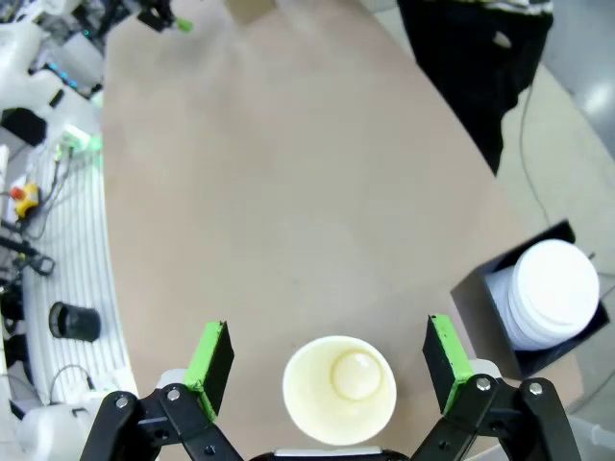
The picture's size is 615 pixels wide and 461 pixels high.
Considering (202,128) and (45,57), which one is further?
(45,57)

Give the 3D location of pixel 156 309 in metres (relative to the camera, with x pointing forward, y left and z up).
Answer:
(0.493, 0.231, -0.109)

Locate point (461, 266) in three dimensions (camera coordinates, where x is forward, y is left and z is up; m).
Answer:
(0.411, -0.193, -0.036)

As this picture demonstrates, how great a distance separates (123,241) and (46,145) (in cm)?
75.2

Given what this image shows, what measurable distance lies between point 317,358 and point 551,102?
1720 millimetres

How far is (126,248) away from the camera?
538 millimetres

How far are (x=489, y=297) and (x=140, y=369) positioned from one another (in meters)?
0.484

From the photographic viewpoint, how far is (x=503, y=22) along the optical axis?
0.391 m

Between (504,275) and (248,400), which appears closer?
(504,275)

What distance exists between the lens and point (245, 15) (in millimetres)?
644

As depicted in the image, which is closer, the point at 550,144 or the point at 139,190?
the point at 139,190

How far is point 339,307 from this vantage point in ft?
1.418

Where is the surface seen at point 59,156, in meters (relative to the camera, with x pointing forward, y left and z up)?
(0.798, 0.707, 0.233)

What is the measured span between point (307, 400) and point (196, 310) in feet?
0.856

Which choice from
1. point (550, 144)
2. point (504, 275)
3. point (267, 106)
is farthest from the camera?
point (550, 144)

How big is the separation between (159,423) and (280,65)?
60.5 centimetres

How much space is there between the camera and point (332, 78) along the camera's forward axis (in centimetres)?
53.8

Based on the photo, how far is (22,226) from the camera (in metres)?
0.846

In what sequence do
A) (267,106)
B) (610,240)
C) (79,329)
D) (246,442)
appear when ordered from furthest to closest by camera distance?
1. (610,240)
2. (79,329)
3. (267,106)
4. (246,442)

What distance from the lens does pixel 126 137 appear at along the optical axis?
618 mm

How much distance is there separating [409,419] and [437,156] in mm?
350

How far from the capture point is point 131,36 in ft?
2.452

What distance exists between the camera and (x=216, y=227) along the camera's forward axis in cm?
50.6
